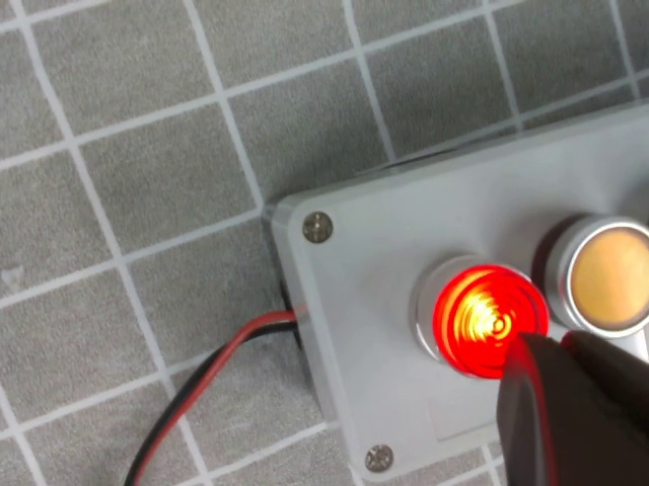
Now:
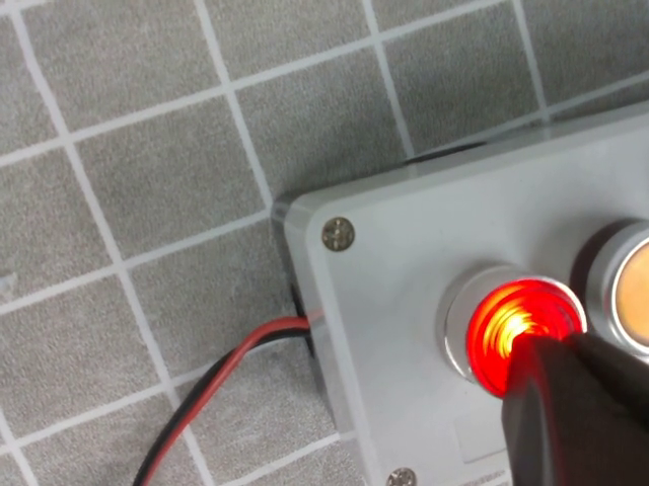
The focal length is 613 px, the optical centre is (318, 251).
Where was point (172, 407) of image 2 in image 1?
[168, 395]
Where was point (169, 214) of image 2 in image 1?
[166, 212]
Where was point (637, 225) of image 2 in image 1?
[589, 218]
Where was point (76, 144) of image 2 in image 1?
[80, 146]
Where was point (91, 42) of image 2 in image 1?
[95, 53]
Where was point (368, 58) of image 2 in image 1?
[351, 68]
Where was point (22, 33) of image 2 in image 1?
[32, 45]
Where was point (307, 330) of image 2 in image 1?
[294, 323]
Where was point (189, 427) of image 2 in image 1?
[184, 416]
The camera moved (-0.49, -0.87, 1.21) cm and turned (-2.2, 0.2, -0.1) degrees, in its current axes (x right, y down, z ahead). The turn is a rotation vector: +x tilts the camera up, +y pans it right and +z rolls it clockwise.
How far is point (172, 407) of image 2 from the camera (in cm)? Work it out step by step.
Same point in image 1: (168, 395)
Lens distortion: small
Corrected for the turn = (168, 395) rotated by (2.2, -0.2, 0.1) degrees = (167, 370)
Shift in y = 370 - 407 = -37 px
Pixels from centre = 370 - 251 = 119 px
Depth = (focal length × move down - pixels from centre × move ahead) / shift = (613 × (-0.87) - 119 × 1.21) / (-37) = (-533.31 - 143.99) / (-37) = -677.3 / (-37) = 18.3 cm
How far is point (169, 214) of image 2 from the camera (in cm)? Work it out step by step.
Same point in image 1: (166, 212)
Lens distortion: small
Corrected for the turn = (166, 212) rotated by (2.2, -0.2, 0.1) degrees = (163, 188)
Shift in y = 188 - 214 = -26 px
Pixels from centre = 188 - 251 = -63 px
Depth = (focal length × move down - pixels from centre × move ahead) / shift = (613 × (-0.87) - (-63) × 1.21) / (-26) = (-533.31 - (-76.23)) / (-26) = -457.08 / (-26) = 17.6 cm
